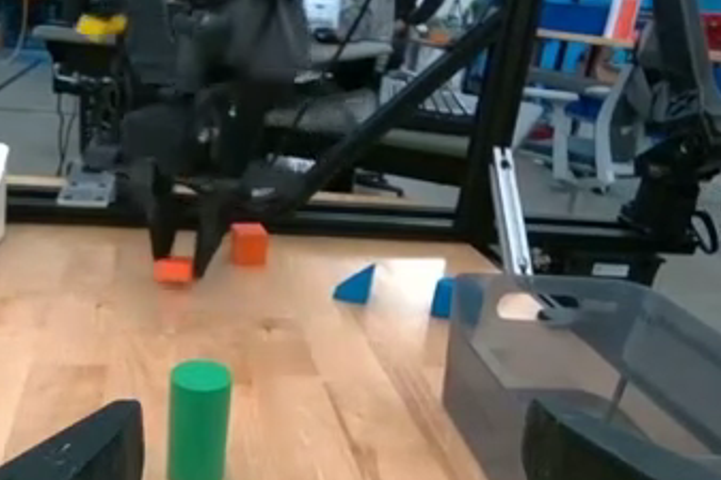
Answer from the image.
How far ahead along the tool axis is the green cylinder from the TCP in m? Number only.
0.203
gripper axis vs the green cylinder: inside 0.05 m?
nope
